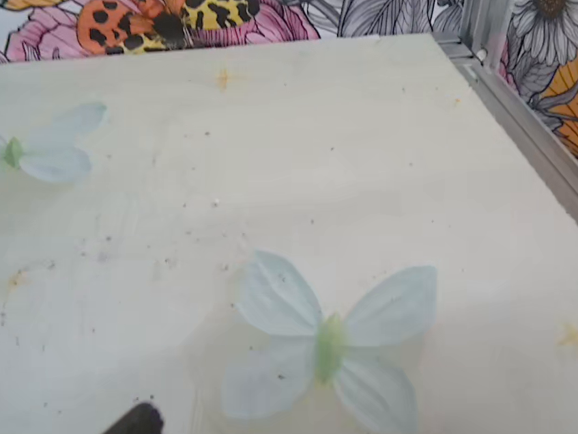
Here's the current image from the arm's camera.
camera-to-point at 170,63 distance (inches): 16
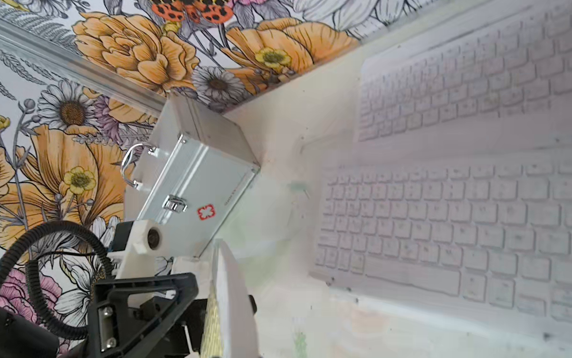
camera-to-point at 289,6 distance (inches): 18
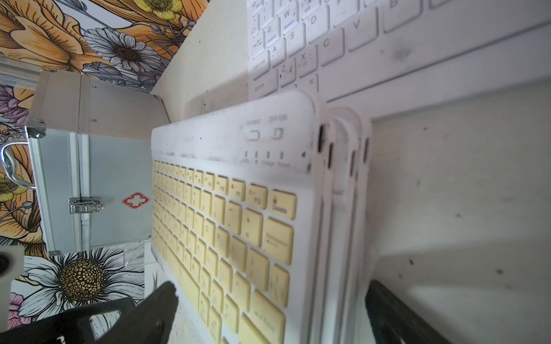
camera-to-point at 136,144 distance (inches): 11
